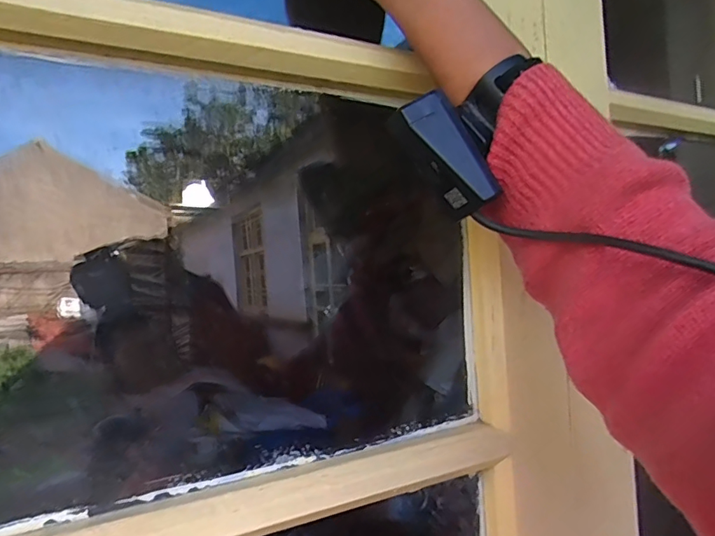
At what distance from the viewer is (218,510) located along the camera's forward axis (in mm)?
270

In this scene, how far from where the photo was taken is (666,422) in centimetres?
21.4

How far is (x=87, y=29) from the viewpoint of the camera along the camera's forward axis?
0.252 m

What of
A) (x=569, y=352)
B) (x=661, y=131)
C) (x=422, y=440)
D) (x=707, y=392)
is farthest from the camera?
(x=661, y=131)

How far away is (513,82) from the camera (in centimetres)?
26.2

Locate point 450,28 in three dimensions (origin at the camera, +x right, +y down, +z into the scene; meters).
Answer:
(0.053, -0.137, 0.280)

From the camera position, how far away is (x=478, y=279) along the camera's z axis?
0.380 m

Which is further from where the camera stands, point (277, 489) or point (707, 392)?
point (277, 489)

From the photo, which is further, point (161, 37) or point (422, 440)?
point (422, 440)

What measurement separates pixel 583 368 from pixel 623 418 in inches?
1.22

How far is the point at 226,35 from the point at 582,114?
0.667ft

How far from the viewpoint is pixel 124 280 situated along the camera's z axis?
22.04 inches

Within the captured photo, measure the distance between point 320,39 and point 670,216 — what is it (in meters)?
0.227

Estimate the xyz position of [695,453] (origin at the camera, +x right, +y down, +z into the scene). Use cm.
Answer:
(14.0, 7.7, 20.2)

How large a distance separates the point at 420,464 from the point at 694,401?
0.587 feet

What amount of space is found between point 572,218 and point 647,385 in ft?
0.280

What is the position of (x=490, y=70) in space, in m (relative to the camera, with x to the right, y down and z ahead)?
(0.074, -0.110, 0.272)

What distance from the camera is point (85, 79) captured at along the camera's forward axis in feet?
0.880

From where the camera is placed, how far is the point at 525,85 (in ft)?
0.852

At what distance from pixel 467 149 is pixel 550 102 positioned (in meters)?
0.049

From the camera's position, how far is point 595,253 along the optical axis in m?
0.244

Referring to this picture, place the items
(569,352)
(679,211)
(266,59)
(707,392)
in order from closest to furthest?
1. (707,392)
2. (679,211)
3. (569,352)
4. (266,59)

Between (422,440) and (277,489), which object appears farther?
(422,440)
